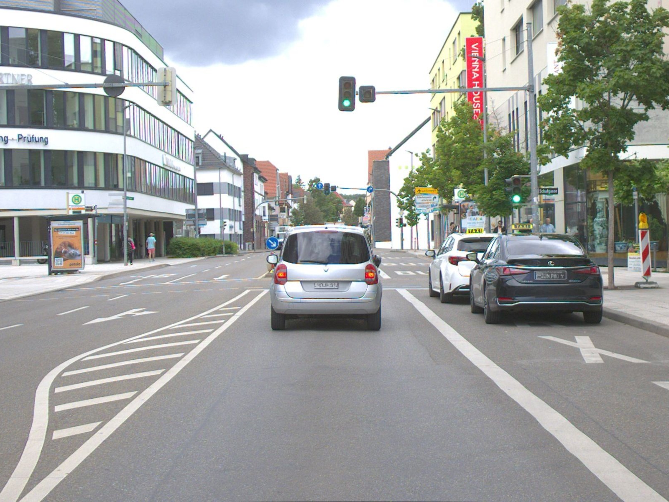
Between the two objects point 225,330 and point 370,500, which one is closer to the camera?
point 370,500

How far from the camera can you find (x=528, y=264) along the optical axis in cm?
2213

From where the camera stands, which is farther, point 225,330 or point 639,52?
point 639,52

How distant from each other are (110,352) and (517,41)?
5726 cm

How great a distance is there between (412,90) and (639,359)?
27336mm

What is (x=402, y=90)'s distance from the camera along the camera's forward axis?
142 feet

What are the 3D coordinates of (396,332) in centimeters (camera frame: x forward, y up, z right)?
(2094, -118, 90)

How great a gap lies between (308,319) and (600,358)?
5594mm

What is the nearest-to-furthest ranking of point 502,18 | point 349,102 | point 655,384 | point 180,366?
1. point 655,384
2. point 180,366
3. point 349,102
4. point 502,18

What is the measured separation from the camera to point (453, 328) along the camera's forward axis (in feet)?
71.1

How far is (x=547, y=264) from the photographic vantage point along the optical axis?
71.5 feet

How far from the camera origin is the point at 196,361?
15.9 metres

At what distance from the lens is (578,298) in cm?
2175

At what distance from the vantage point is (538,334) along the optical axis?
20.6 meters

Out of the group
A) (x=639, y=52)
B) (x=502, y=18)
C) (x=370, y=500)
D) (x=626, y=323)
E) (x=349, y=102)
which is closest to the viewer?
(x=370, y=500)

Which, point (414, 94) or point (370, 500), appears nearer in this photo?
point (370, 500)

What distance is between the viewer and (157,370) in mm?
14757

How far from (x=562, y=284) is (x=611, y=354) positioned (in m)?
4.68

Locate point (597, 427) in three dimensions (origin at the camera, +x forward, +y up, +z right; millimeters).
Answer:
(10847, -1331, 1996)

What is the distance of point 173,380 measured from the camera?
14.0m

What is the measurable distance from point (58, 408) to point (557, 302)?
38.2 ft

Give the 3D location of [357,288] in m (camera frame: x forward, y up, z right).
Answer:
(20.44, -0.54, 0.33)

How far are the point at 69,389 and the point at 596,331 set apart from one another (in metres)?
10.2
